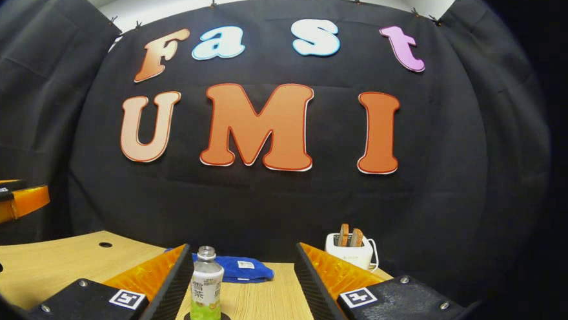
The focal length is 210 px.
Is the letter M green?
No, it's orange.
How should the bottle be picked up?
Grip its sides gently, keeping it upright.
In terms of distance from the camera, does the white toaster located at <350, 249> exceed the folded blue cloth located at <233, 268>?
No.
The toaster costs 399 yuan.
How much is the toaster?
The toaster costs 399 yuan.
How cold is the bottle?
Can't tell from a photo.
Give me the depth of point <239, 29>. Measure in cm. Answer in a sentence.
As far as I can tell, point <239, 29> is 70.1 cm from the camera.
